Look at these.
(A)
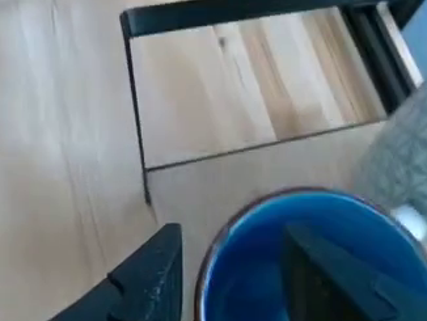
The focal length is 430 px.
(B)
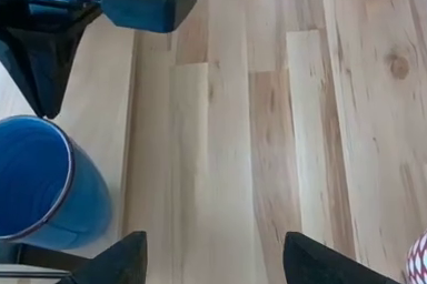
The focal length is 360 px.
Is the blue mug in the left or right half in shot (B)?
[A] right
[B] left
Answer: [B] left
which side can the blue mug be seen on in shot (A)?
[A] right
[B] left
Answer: [A] right
